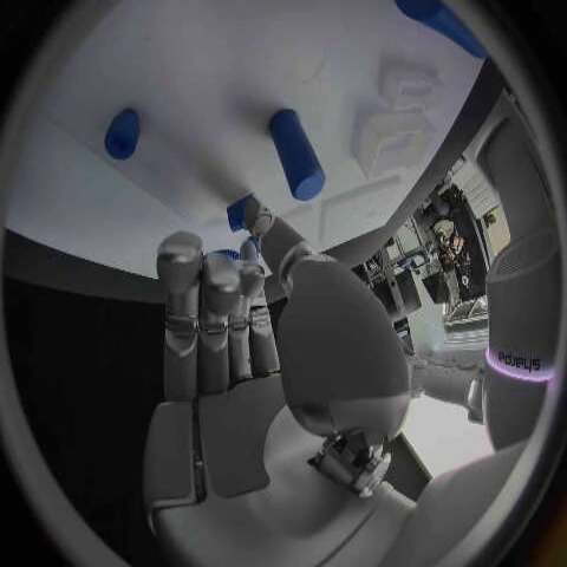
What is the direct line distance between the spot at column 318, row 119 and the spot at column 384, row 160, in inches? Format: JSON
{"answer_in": 3.2}

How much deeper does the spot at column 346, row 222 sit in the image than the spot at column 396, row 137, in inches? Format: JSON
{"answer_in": 5.8}

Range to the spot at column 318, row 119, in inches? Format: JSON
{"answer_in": 3.1}

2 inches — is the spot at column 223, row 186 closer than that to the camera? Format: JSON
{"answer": false}

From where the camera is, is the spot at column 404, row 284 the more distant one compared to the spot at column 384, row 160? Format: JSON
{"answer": true}

